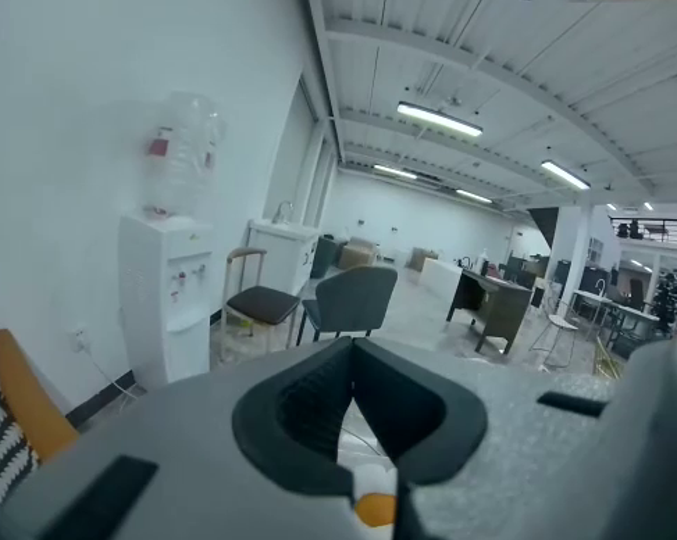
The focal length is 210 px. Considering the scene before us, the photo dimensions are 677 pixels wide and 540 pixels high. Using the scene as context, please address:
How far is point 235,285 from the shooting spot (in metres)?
1.699

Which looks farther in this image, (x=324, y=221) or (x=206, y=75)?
(x=324, y=221)

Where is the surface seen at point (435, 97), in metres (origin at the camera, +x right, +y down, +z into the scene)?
(1.251, -2.165, 1.967)

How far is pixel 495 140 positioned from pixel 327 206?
132.27 inches

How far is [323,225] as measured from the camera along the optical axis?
432.5cm

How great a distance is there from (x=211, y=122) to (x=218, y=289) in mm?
1159

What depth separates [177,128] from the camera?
513 mm

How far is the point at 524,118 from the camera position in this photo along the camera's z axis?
5.440 feet

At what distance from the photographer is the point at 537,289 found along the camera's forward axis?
359.2 cm

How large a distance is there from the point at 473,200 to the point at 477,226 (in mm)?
603

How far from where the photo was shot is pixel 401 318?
2.472 metres

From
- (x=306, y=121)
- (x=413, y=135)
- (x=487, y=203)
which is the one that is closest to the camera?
(x=306, y=121)

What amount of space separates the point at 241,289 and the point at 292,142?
192.1 centimetres

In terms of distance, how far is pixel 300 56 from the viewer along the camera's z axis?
1.336m

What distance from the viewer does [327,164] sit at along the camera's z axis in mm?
3715

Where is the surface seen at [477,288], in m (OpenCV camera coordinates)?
(1.747, 0.276, 2.376)

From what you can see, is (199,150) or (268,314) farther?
(268,314)

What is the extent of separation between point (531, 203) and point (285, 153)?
5.536m

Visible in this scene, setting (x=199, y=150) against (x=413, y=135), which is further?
(x=413, y=135)

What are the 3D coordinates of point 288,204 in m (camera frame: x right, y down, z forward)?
(-0.535, -0.682, 2.111)

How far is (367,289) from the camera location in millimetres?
1028

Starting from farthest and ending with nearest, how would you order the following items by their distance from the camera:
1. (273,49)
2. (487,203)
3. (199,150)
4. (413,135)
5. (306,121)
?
(487,203) → (413,135) → (306,121) → (273,49) → (199,150)

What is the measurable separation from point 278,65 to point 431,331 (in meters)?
2.971
